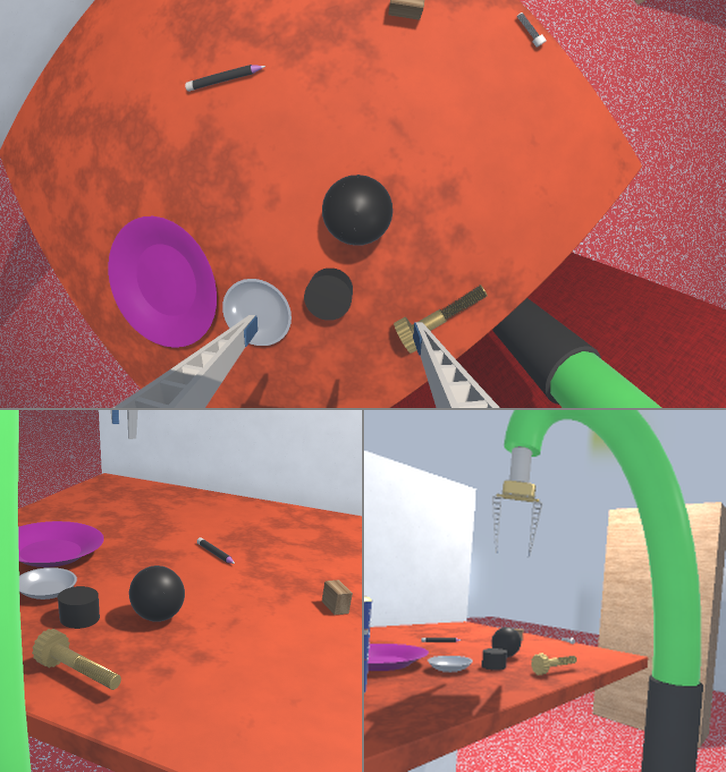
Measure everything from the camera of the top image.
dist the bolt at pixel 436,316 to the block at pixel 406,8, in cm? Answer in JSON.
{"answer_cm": 32.5}
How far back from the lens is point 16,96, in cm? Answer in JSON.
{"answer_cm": 33.7}
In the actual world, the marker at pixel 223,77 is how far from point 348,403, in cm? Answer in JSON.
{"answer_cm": 40.8}
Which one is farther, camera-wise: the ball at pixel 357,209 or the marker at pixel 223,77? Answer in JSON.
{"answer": "marker"}
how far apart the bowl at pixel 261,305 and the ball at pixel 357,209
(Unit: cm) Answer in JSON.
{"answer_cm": 16.9}
